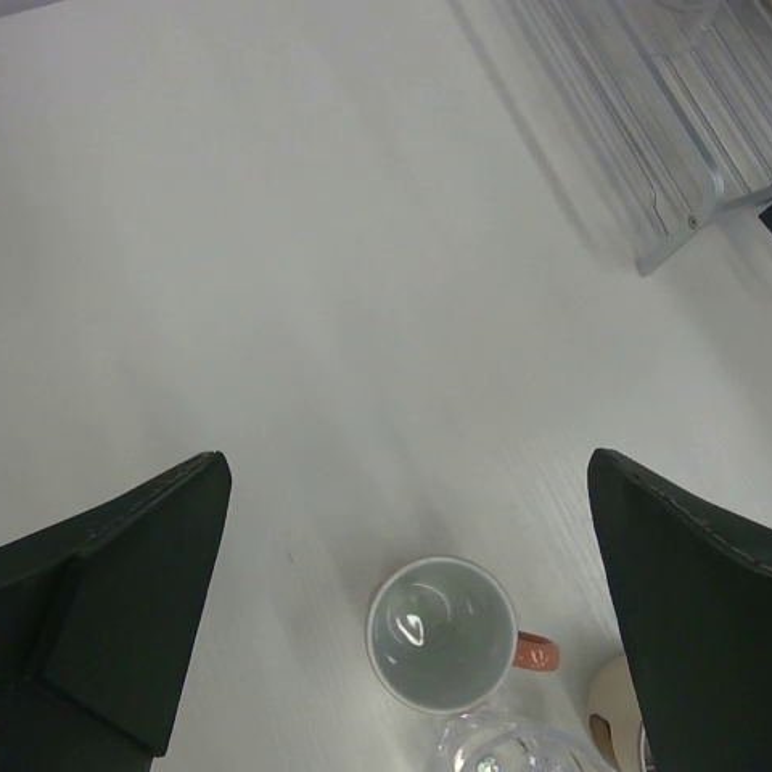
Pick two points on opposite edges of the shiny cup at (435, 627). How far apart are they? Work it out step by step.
Real size ≈ 6.8 cm
Edge pixels: (390, 578), (493, 691)
Apparent size = √((493 − 390)² + (691 − 578)²) = 153 px
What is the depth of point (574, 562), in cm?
38.0
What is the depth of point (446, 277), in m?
0.419
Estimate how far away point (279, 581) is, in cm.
36.2
